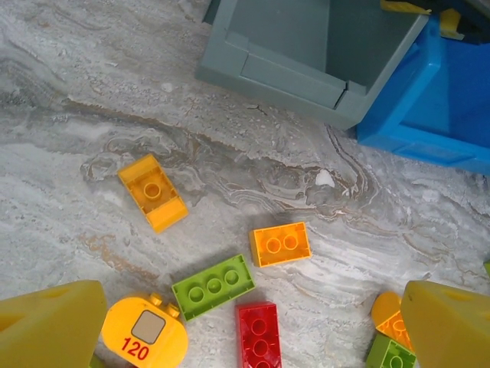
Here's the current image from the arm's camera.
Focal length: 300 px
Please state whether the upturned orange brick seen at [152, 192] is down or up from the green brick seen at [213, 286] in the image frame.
Up
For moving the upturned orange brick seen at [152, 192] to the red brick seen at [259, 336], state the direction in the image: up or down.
Down
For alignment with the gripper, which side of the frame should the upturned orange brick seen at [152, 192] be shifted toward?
Right
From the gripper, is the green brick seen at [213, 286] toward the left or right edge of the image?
Left
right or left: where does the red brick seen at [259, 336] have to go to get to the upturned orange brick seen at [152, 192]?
Left
